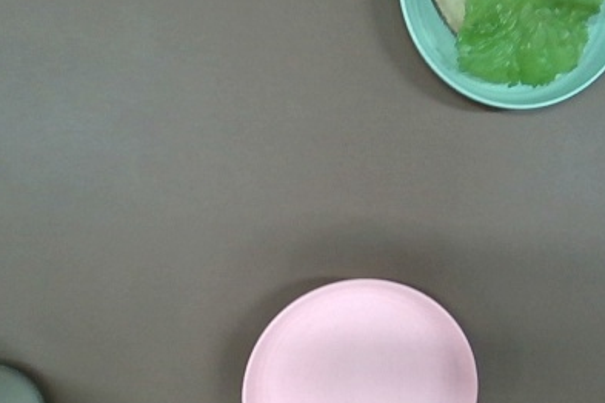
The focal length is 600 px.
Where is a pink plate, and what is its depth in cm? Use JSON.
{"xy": [362, 374], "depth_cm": 51.7}
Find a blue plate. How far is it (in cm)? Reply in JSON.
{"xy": [434, 39], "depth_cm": 46.6}
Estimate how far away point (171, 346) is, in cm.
49.5
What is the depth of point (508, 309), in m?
0.524
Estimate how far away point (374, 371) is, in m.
0.518
